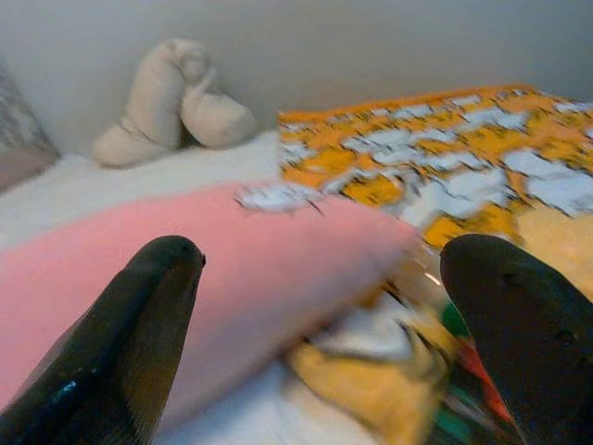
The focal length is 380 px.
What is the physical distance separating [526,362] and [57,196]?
1.037 meters

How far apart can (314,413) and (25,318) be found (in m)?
0.208

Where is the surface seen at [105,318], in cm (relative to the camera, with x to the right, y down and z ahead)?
(-3.3, 1.7, 6.4)

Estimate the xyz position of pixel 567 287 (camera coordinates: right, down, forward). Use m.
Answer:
(0.050, 0.013, 0.070)

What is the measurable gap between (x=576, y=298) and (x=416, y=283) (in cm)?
27.9

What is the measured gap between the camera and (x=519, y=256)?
0.081 metres

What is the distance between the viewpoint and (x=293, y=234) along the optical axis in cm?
30.2

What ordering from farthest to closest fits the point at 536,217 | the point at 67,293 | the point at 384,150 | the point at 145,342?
1. the point at 384,150
2. the point at 536,217
3. the point at 67,293
4. the point at 145,342

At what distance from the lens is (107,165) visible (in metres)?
1.056

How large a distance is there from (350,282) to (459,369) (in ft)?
0.333

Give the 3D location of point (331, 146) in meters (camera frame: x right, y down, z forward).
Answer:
(0.082, -0.169, 0.897)

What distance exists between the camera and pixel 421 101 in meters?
1.153

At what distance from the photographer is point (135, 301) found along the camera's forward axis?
2.66 inches

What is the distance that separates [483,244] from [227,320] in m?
0.206

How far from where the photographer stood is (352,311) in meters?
0.327

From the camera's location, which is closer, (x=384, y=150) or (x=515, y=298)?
(x=515, y=298)

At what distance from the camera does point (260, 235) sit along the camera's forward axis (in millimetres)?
298

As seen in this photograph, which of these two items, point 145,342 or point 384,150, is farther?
point 384,150

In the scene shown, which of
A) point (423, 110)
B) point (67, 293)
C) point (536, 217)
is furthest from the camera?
point (423, 110)

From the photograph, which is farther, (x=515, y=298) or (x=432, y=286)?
(x=432, y=286)

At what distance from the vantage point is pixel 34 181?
1.054 meters

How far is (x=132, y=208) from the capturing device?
0.336 m
